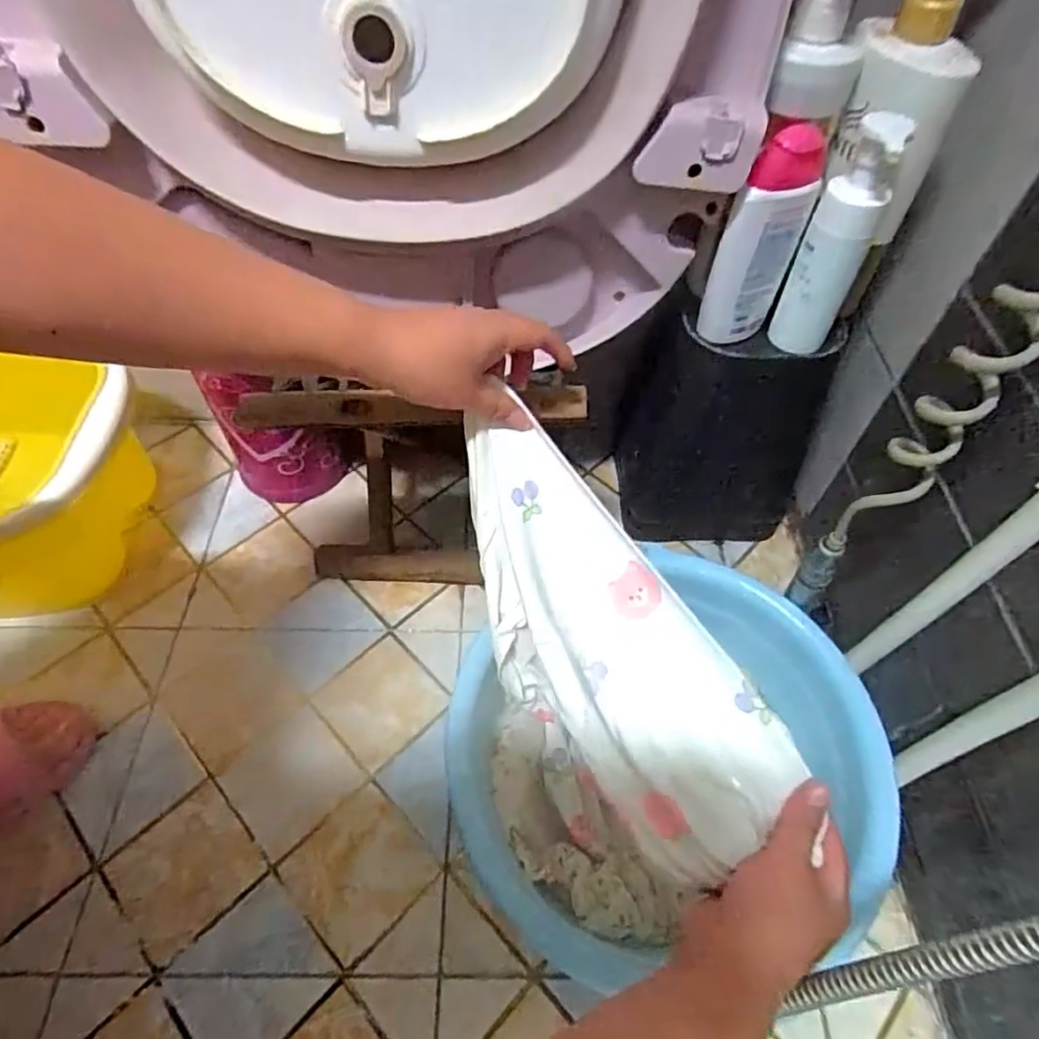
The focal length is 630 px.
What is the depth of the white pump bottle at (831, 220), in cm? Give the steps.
Edges: (893, 112), (789, 354)
Real span ≈ 20.6 cm
Apparent span = √((893 − 789)² + (354 − 112)²) = 263 px
Depth = focal length × real span ÷ apparent span = 630 × 20.6 ÷ 263 = 49.3 cm
